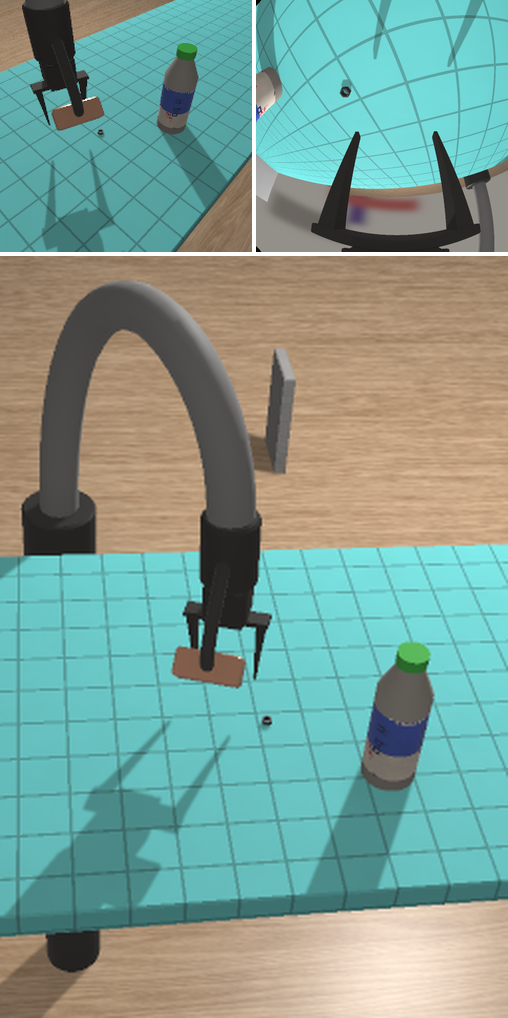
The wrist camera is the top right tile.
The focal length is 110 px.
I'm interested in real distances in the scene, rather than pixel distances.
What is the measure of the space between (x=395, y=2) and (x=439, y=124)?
5.14 inches

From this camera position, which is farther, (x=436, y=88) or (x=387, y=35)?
(x=436, y=88)

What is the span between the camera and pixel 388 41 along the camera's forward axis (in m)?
0.072

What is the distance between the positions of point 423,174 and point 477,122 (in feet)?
0.516

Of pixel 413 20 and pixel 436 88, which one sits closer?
pixel 413 20

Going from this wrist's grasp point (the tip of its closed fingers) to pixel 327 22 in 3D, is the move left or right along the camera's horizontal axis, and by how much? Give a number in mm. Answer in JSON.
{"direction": "left", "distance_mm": 62}

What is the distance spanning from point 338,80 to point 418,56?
3.06 inches

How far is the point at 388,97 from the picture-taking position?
0.108m

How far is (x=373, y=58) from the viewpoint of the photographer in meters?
0.083

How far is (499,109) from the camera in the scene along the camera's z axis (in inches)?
3.43

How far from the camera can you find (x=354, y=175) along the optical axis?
0.261 m

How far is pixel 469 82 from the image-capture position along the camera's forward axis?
8.0cm

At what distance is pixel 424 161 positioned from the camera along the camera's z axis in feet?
0.584

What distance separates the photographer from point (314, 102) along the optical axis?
0.401 feet

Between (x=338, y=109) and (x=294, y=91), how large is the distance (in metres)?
0.071

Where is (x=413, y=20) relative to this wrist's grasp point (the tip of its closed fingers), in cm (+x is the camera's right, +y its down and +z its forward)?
(0.9, -8.6, -3.3)

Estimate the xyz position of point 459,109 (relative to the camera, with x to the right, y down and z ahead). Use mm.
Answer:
(83, -19, 102)

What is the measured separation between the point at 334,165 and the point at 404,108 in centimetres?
21.1

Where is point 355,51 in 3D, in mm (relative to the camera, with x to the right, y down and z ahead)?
(-24, -63, 80)

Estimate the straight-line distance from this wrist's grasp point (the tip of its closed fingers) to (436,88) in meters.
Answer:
0.057

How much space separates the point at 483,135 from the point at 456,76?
11.1 centimetres

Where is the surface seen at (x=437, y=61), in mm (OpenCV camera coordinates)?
(45, -55, 76)

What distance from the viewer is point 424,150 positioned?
158mm
